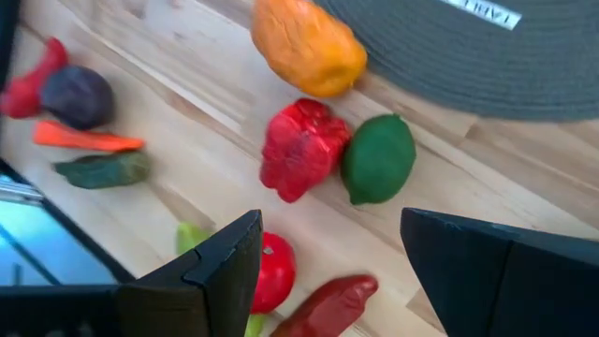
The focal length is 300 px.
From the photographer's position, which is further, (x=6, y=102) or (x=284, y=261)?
(x=6, y=102)

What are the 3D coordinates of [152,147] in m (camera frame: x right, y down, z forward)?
(-0.166, -0.024, 0.327)

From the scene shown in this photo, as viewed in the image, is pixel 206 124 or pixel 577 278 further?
pixel 206 124

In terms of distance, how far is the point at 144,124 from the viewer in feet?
1.070

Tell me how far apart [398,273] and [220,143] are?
7.93 inches

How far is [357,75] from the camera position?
214 millimetres

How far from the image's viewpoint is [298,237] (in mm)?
282

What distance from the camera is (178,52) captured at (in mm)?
299

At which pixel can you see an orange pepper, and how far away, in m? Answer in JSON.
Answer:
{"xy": [309, 47], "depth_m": 0.202}

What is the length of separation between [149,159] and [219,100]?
11.2 centimetres

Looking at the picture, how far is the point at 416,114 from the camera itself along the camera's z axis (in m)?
0.233

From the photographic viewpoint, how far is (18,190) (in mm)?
398

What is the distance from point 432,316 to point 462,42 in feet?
0.709

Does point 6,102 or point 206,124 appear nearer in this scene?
point 206,124

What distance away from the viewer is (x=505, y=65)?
0.680 feet

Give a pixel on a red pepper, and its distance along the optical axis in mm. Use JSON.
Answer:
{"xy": [301, 149], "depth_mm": 207}

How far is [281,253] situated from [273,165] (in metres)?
0.079

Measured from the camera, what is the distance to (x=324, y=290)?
0.875 feet

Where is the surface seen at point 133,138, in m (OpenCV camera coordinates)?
(-0.190, -0.035, 0.334)
